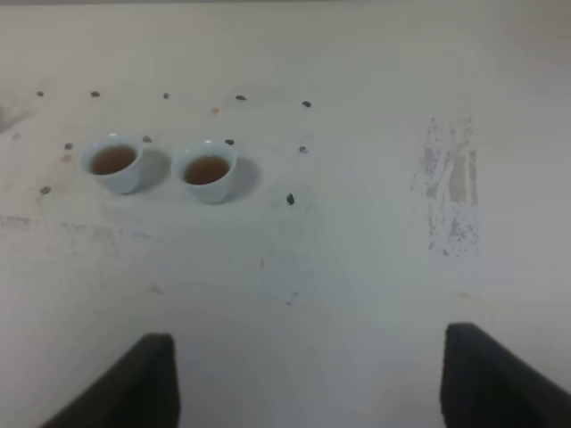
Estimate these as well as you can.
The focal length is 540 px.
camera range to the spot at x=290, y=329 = 0.406 meters
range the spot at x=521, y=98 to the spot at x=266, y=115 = 0.256 meters
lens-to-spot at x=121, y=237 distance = 0.476 meters
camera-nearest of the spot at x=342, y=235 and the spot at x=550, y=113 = The spot at x=342, y=235
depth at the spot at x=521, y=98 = 0.547 meters
